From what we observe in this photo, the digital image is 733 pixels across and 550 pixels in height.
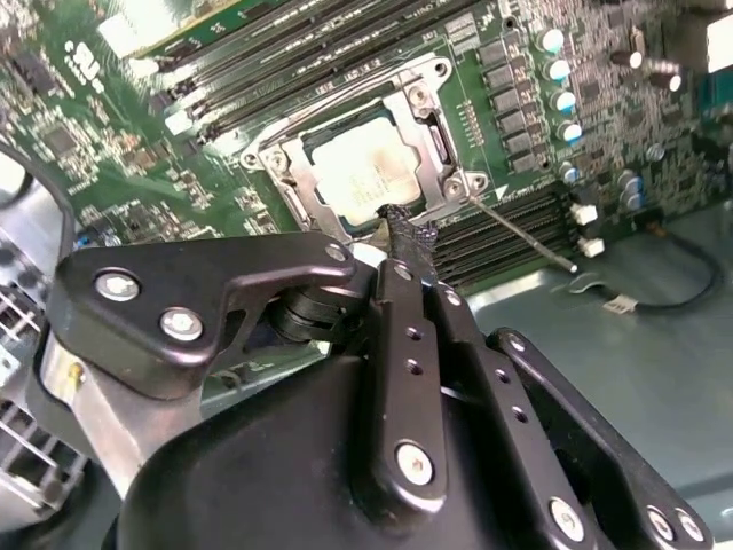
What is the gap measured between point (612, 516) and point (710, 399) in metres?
0.11

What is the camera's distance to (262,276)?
9.1cm

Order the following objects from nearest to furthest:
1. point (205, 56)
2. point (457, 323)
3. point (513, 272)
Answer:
point (457, 323) → point (205, 56) → point (513, 272)

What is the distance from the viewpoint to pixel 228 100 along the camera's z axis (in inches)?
7.64

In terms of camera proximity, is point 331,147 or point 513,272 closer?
point 331,147

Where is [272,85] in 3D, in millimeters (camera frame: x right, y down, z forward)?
(-39, -79, 192)

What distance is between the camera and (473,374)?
0.09 metres

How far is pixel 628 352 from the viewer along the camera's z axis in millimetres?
191

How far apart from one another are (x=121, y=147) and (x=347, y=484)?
20.1cm

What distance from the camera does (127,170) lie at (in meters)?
0.21

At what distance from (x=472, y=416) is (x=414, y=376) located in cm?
1.6

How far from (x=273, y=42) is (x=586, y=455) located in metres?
0.18

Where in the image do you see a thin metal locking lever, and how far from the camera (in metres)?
(521, 235), 0.229 metres

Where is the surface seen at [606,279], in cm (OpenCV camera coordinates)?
(12.0, 0.3, 22.5)

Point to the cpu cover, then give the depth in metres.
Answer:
(434, 127), 0.201 metres

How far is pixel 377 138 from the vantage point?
0.20 m

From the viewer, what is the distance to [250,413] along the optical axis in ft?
0.22

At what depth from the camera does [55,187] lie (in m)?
0.21

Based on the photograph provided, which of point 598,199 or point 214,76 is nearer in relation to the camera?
point 214,76
